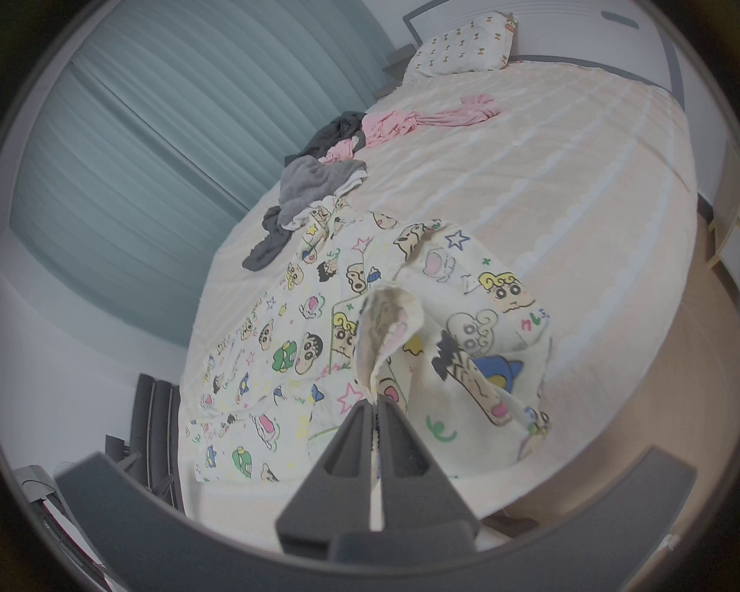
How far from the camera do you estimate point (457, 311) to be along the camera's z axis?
16.3 centimetres

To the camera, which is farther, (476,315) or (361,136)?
(361,136)

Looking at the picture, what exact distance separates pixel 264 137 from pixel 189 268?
1195 mm

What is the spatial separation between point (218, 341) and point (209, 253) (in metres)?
1.36

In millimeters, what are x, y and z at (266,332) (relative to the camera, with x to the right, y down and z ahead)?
(-177, 61, 317)

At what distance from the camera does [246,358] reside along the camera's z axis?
314 millimetres

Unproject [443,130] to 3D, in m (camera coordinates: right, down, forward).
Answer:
(0.157, -0.350, 0.332)

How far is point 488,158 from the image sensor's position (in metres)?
0.23

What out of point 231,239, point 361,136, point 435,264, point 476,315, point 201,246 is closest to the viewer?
point 476,315

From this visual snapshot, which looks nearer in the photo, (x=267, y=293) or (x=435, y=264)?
(x=435, y=264)

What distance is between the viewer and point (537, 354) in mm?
115

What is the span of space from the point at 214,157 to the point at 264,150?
348mm

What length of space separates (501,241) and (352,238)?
7.18 inches

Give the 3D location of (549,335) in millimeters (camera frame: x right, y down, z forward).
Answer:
(135, 29, 117)

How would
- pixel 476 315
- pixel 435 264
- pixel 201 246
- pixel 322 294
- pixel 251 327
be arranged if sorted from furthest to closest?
pixel 201 246 > pixel 251 327 > pixel 322 294 > pixel 435 264 > pixel 476 315

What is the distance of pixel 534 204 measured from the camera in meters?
0.17

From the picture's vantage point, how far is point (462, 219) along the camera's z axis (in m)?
0.21

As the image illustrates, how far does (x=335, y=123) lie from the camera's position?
1.663 feet

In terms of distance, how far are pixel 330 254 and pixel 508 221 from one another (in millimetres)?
249

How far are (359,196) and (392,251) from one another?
0.19 m

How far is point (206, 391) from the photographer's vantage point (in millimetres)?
359

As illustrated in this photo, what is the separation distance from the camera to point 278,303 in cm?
33.2

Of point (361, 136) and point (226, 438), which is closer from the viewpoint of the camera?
point (226, 438)
